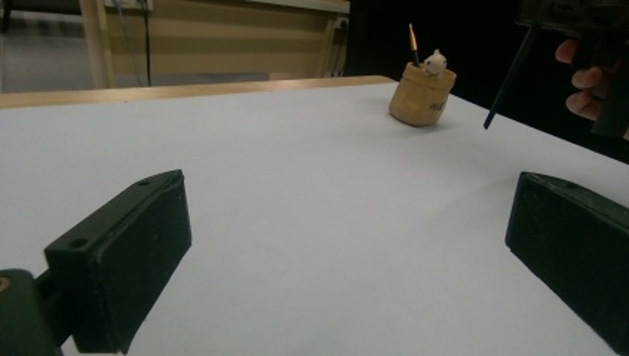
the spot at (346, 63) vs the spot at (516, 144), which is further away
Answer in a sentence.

The spot at (346, 63) is the more distant one.

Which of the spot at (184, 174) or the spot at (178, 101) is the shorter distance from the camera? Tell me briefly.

Should be the spot at (184, 174).

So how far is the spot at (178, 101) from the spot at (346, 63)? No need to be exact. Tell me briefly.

Just about 1440mm.

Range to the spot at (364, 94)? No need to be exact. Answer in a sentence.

The camera is 567mm from the spot at (364, 94).

